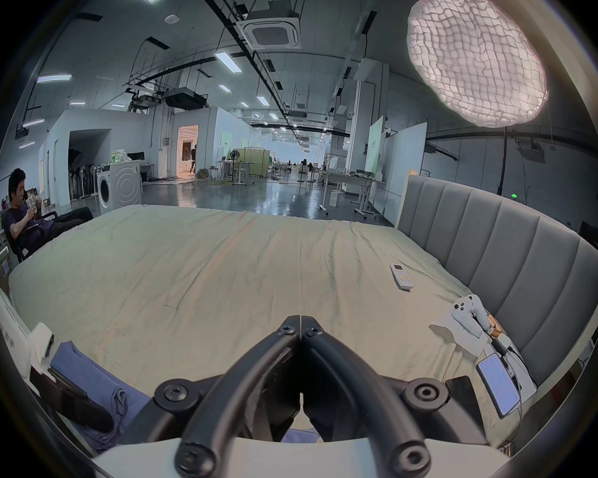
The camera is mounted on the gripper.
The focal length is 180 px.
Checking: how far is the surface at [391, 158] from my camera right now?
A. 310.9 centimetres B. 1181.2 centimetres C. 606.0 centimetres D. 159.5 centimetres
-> A
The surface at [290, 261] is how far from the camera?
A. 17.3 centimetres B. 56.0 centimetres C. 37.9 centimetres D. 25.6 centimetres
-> B
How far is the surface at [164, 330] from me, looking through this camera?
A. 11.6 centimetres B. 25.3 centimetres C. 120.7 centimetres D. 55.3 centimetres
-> B
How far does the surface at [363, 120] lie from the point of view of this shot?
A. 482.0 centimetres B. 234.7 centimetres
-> A
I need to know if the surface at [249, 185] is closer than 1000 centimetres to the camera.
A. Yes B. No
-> A
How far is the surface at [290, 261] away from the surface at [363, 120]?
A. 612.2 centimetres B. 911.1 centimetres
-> A
